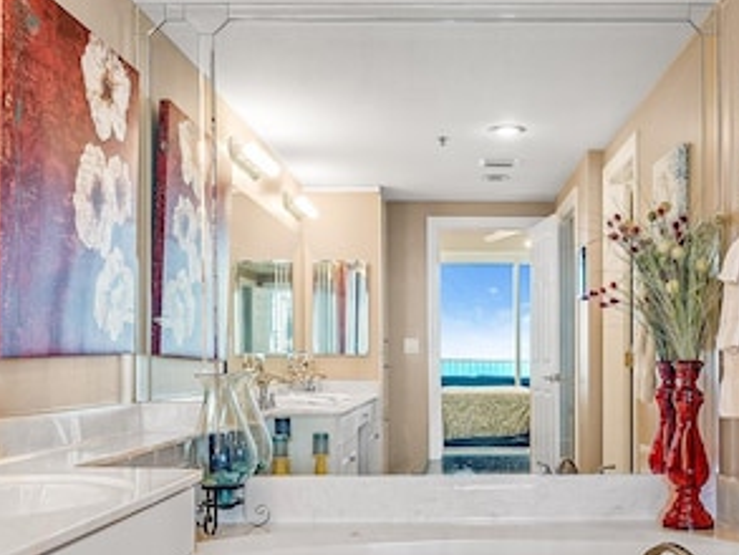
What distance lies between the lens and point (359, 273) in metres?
3.20

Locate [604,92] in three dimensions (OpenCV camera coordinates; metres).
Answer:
(0.79, -0.62, 3.15)

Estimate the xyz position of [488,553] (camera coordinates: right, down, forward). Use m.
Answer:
(0.36, 0.85, 2.76)

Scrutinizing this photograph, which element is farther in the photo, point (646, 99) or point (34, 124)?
point (646, 99)

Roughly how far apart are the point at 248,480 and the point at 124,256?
819 millimetres

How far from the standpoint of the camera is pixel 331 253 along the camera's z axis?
3.22m

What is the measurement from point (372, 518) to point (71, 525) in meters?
1.77

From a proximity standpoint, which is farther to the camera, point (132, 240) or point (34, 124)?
point (132, 240)

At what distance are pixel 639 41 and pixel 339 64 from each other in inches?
38.7

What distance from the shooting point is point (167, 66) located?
322 centimetres

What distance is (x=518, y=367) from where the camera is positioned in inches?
123

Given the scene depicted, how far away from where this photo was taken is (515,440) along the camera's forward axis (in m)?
3.06

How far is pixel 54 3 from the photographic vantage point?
8.44ft

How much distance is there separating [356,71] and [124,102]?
2.44ft

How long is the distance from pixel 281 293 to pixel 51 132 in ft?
3.06

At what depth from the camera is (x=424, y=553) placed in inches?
108

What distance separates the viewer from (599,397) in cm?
301

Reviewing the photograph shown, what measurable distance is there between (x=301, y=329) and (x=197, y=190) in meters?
0.57

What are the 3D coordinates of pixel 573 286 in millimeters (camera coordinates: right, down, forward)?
(687, 32, 3078)

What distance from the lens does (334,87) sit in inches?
125

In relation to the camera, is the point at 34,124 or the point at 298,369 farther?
the point at 298,369
